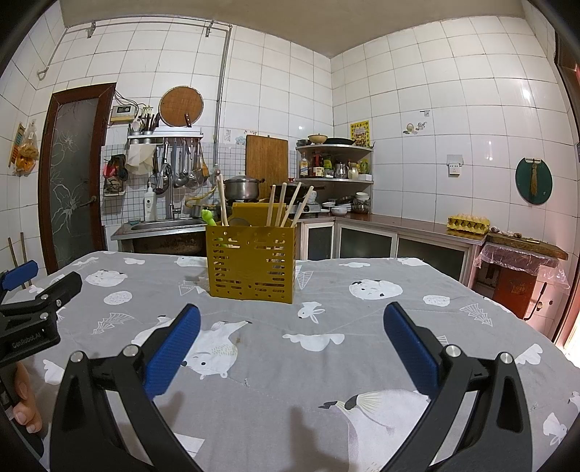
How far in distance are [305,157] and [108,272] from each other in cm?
201.3

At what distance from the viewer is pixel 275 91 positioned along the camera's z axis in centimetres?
182.9

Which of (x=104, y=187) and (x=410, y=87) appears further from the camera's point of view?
(x=410, y=87)

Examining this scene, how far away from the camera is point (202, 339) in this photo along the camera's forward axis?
254mm

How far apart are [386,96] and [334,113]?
725 mm

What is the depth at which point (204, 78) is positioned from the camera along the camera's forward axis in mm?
1428

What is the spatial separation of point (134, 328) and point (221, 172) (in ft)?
5.380

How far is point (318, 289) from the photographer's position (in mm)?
418

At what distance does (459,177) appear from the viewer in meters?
1.310

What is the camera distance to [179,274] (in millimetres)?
457

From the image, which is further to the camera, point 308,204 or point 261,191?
point 261,191

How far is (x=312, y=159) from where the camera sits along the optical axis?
205.7cm

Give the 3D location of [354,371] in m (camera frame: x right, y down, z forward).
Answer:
(0.069, 0.144, 0.206)

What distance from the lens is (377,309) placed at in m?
0.337

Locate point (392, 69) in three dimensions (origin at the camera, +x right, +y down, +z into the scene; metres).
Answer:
(0.988, -1.648, 1.548)

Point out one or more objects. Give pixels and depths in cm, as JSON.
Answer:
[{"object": "egg tray", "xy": [468, 222], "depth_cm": 109.9}, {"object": "corner shelf", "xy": [334, 163], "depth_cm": 211.4}, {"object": "green-handled utensil", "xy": [208, 217], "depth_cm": 35.5}]

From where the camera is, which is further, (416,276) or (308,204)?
(308,204)

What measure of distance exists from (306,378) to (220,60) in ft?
7.333
